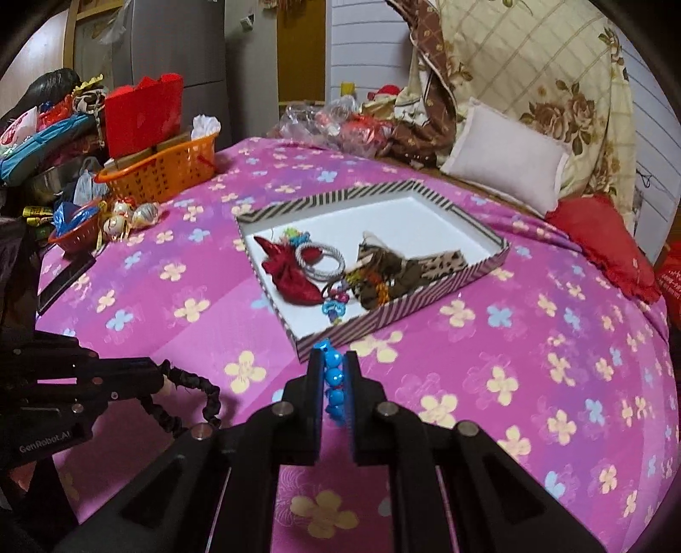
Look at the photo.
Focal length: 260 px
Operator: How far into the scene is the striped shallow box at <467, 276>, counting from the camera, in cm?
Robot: 27.1
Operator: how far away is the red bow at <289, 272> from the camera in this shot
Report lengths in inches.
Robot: 10.5
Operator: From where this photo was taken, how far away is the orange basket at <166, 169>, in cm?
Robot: 45.9
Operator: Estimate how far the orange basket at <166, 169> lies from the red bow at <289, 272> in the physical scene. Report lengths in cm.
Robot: 45.6
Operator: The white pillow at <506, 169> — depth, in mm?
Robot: 595
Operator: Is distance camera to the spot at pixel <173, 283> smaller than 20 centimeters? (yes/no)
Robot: No
